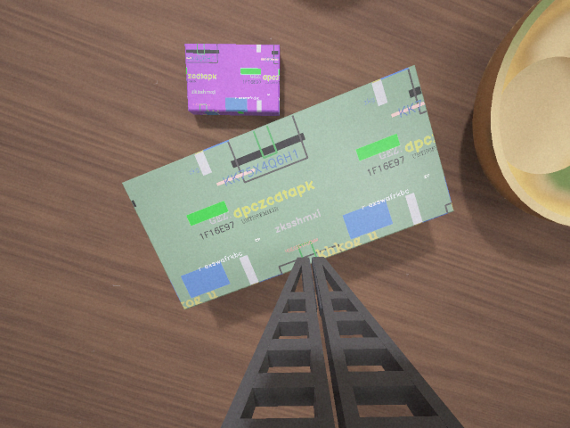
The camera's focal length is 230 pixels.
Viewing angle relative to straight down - 9 degrees
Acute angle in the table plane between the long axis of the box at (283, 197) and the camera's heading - 71 degrees
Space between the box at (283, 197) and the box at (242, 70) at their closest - 1 centimetre
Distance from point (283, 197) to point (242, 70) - 8 centimetres
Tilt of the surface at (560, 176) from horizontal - 26 degrees
